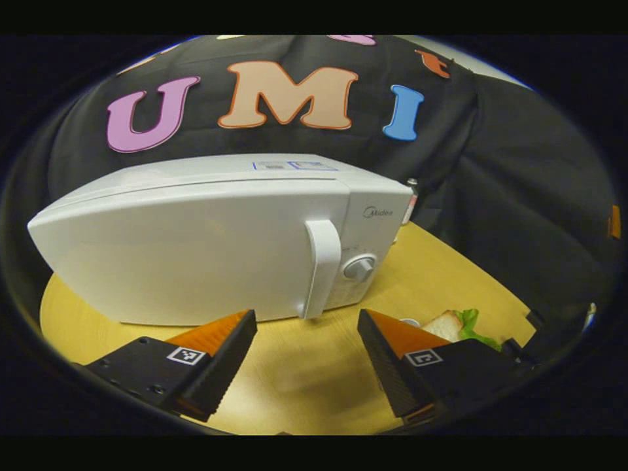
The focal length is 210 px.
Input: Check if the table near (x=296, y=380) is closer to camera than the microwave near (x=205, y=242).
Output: No
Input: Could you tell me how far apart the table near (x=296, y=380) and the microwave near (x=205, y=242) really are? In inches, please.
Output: Close to 8.4 inches.
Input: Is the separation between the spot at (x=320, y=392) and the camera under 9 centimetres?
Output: No
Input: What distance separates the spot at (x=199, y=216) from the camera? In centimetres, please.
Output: I'd say 14.6 centimetres.
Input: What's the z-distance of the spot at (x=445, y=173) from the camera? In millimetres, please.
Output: Approximately 740 millimetres.
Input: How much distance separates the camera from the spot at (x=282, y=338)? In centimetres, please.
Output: Roughly 25.5 centimetres.
